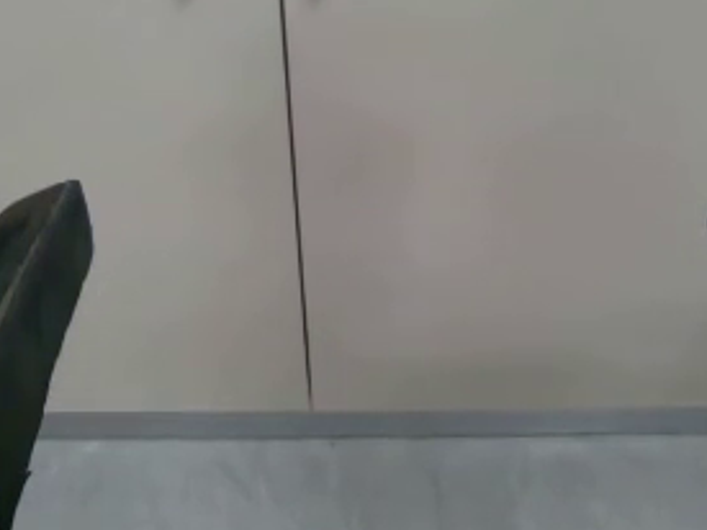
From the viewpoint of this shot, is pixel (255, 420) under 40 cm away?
Nope

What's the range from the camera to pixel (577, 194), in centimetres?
63.5 cm, roughly.

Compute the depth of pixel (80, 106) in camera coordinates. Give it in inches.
Estimated at 22.9 in.

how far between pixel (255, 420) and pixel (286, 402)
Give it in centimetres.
11.0 cm

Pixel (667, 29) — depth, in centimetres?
54.6 cm from the camera.

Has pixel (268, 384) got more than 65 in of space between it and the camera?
Nope

